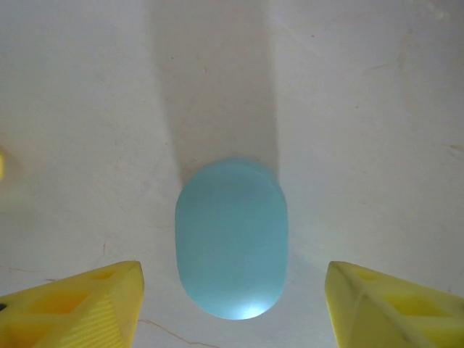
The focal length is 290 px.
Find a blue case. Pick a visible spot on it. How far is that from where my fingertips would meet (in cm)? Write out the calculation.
Where the fingertips would meet: pixel (234, 275), depth ≈ 9.4 cm
Blue case: pixel (230, 239), depth ≈ 9.6 cm
Ahead = object depth − fingertip depth = 9.6 − 9.4 = 0.2 cm
Right of the fingertips ≈ -0.1 cm
Down from the fingertips ≈ -1.2 cm
Total distance = √(ahead² + right² + down²) = √(0.2² + (-0.1)² + (-1.2)²) = 1.2 cm
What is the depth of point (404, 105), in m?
0.105
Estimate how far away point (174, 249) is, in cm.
13.0
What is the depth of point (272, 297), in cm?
10.0
